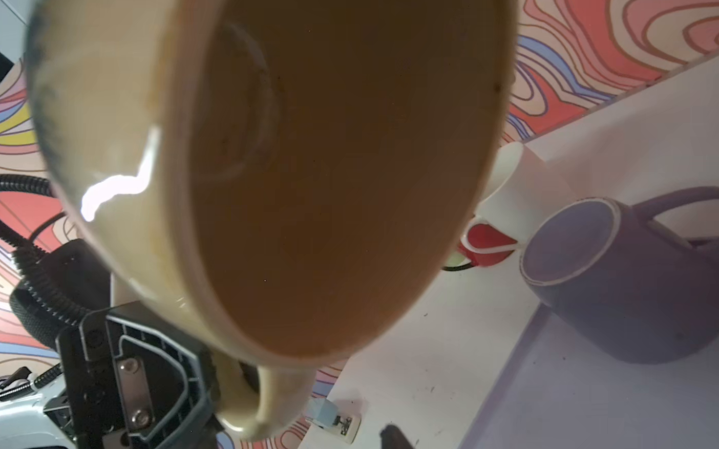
In the real scene, the purple mug at (x=629, y=283) and the spot at (x=669, y=57) are separated by 364mm, point to point.
In this image, the depth of the spot at (x=669, y=57) is roughly 488mm.
The camera's distance to the spot at (x=522, y=401) comes out to 336mm.
The camera's distance to the spot at (x=506, y=400) is greater than its distance to the spot at (x=299, y=398) by 262mm.
Looking through the camera, the purple mug at (x=629, y=283) is about 253mm away.
Out of the spot at (x=471, y=364) and the spot at (x=547, y=84), the one further from the camera is the spot at (x=547, y=84).
The camera is separated from the spot at (x=546, y=384) by 328mm.
